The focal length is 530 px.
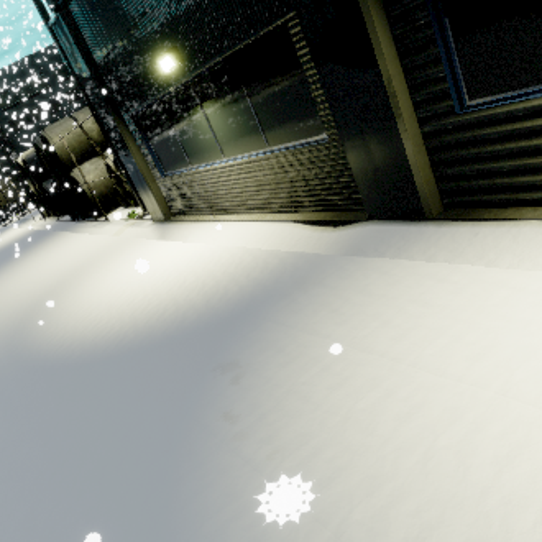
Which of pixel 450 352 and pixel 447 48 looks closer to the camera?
pixel 450 352

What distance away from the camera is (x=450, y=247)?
5473 mm

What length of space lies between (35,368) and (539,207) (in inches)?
242

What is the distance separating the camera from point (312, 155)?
300 inches

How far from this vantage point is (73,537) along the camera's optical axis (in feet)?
10.8

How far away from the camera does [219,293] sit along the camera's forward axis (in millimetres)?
6478

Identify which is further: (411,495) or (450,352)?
(450,352)

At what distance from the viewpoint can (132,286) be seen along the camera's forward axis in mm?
8466

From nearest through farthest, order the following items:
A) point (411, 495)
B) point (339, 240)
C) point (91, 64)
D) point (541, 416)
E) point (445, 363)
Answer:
point (411, 495)
point (541, 416)
point (445, 363)
point (339, 240)
point (91, 64)

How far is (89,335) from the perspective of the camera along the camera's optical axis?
7.09 meters

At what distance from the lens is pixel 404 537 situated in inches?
98.5

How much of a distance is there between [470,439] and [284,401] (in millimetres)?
1334

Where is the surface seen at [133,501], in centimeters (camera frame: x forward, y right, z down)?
(341, -96, 161)

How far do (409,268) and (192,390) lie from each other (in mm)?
2232

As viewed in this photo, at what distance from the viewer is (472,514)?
251 cm

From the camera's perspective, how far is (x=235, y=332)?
527cm

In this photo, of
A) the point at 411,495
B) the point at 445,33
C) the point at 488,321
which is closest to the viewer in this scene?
the point at 411,495

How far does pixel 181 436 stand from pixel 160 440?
0.20 meters

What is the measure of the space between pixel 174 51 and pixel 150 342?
17.1 ft

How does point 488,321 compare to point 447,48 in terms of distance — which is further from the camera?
point 447,48

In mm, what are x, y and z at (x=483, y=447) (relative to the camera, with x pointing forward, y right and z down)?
(2850, 1073, 927)

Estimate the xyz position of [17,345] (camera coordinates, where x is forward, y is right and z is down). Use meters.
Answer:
(8.20, -4.28, 1.25)

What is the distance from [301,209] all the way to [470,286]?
4.44 meters
